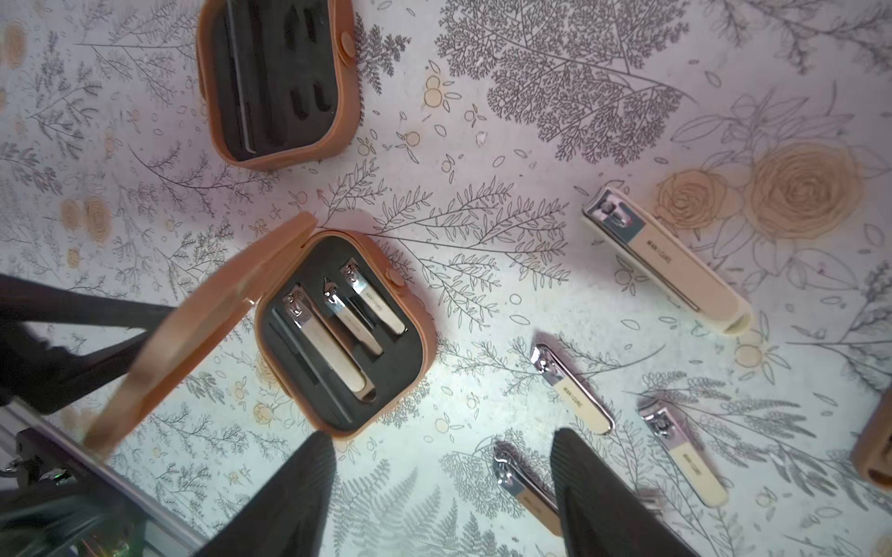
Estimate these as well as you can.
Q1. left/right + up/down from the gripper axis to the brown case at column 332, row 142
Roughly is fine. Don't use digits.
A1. Seven centimetres left and seven centimetres up

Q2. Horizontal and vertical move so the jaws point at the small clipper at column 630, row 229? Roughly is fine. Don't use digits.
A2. Nine centimetres right and four centimetres up

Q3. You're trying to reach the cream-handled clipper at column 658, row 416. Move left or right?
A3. Right

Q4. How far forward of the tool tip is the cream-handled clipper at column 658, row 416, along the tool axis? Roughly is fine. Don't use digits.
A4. Five centimetres

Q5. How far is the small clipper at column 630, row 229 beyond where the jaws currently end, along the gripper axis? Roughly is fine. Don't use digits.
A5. Eight centimetres

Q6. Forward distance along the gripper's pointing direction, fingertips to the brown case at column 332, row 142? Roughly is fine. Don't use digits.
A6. Fourteen centimetres

